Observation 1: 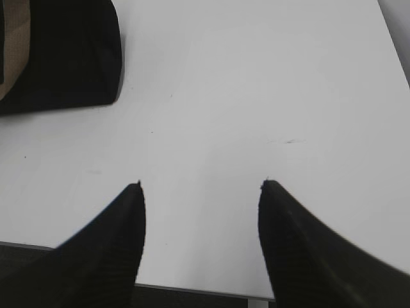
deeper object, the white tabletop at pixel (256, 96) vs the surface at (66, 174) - The white tabletop at pixel (256, 96)
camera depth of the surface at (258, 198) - 336 mm
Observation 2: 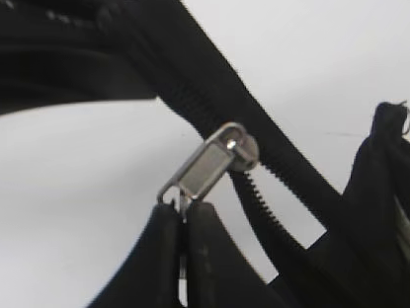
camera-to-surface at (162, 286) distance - 83 mm
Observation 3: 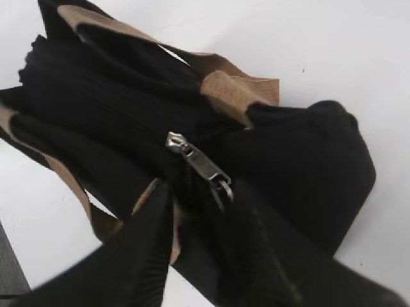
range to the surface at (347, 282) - 62 mm
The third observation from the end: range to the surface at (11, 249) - 315 mm
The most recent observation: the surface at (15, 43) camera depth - 518 mm
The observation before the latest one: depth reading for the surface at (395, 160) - 166 mm
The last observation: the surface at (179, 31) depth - 394 mm
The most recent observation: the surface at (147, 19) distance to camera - 422 mm
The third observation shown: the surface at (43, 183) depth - 400 mm
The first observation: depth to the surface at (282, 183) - 345 mm
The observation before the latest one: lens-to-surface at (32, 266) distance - 349 mm
